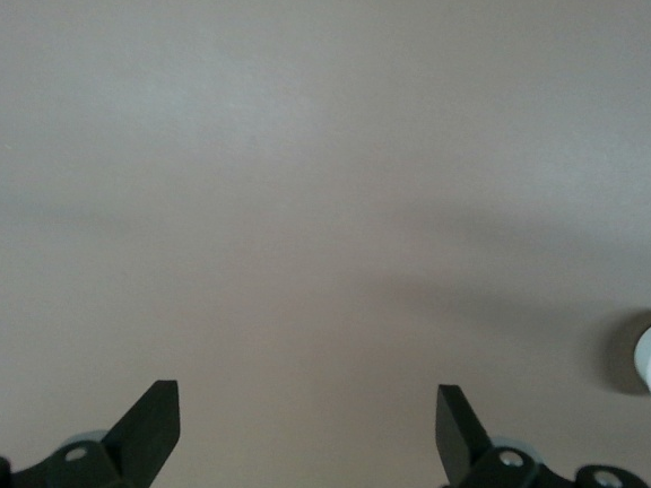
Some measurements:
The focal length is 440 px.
the surface at (196, 372) camera range: 58.6cm
the surface at (209, 224) camera range: 54.9cm
the surface at (217, 149) camera range: 53.2cm
the surface at (635, 227) camera range: 51.4cm
the surface at (174, 401) camera range: 14.9cm
the surface at (175, 408) camera range: 15.1cm
